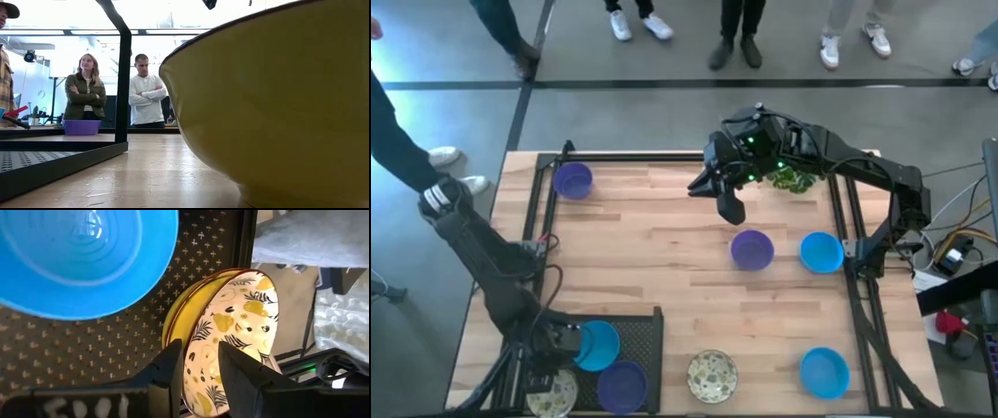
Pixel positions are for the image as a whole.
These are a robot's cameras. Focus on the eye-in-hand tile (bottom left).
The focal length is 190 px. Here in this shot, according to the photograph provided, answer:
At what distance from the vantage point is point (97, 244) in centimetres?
14.3

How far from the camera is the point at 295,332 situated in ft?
5.987

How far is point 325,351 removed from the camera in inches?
14.13

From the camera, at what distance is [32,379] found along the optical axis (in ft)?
0.490

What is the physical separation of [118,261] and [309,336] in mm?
2287

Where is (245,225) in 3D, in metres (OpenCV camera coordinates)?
(0.065, -0.099, 0.203)

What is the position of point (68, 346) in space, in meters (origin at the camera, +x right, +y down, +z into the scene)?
(-0.099, 0.025, 0.156)

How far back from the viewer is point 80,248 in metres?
0.139

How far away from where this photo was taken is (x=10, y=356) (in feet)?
0.456

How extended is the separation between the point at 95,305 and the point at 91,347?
0.201 ft

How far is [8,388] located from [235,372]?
6.85 inches

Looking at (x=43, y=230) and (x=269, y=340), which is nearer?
(x=43, y=230)

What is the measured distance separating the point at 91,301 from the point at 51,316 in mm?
28

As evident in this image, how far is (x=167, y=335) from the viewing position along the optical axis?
137 mm

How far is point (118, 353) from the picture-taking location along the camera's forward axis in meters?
0.178

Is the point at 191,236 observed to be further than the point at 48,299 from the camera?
Yes

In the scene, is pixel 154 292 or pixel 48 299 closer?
pixel 48 299

